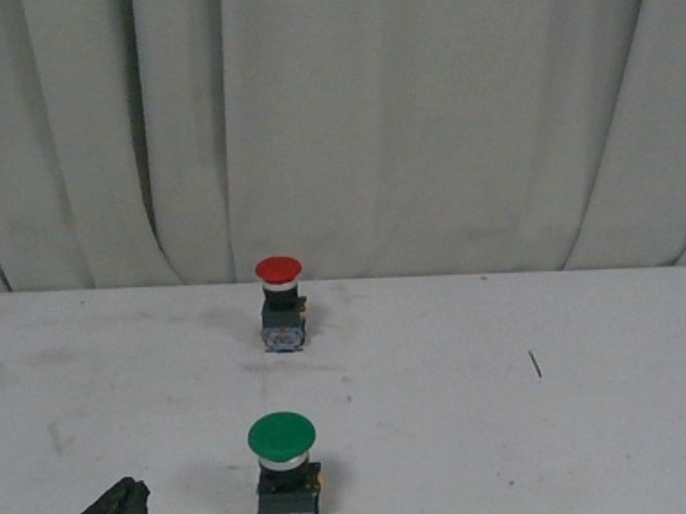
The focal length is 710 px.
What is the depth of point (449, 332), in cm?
62.4
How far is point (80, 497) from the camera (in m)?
0.463
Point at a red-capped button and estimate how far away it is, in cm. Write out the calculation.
Location: (273, 270)
Endpoints: (256, 270), (300, 270)
Apparent size = 300 - 256 = 44 px
Real size: about 3.6 cm
Distance = focal length * real size / apparent size = 710 * 3.6 / 44 = 58.1 cm
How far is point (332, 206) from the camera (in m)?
0.657
